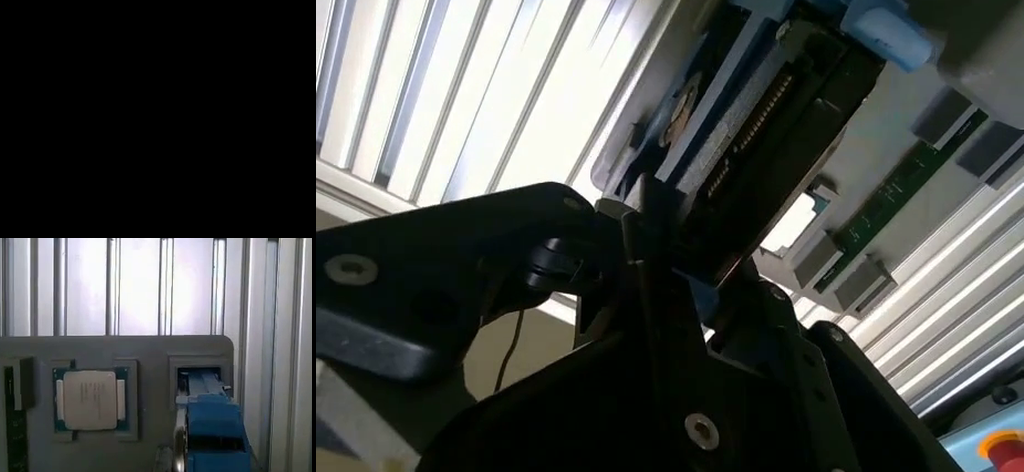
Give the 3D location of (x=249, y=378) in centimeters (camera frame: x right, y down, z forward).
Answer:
(7.1, 1.8, 27.0)

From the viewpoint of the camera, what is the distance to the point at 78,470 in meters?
0.273

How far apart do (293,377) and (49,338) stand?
18.4 cm

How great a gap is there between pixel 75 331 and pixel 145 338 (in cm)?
5.3

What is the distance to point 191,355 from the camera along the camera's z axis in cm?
26.2

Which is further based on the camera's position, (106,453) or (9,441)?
(106,453)

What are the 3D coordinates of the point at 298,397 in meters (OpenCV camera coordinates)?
(0.109, 0.032, 0.269)

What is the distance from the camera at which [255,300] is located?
26.6 centimetres

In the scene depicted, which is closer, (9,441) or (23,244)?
(9,441)

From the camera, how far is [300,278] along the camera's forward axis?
26.4 cm

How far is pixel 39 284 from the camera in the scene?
273 millimetres

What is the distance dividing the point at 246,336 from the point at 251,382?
3.5 cm

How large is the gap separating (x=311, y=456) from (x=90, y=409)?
0.171 m

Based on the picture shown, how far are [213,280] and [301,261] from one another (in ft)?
0.220

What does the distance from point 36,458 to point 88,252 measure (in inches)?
6.23

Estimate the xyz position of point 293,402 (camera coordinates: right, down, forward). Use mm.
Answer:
(106, 36, 270)

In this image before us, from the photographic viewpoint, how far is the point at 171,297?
269 mm

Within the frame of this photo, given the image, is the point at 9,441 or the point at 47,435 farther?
the point at 47,435

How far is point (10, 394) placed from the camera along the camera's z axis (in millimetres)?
250

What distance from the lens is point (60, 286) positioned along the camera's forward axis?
27.3cm

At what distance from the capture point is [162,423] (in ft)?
0.874
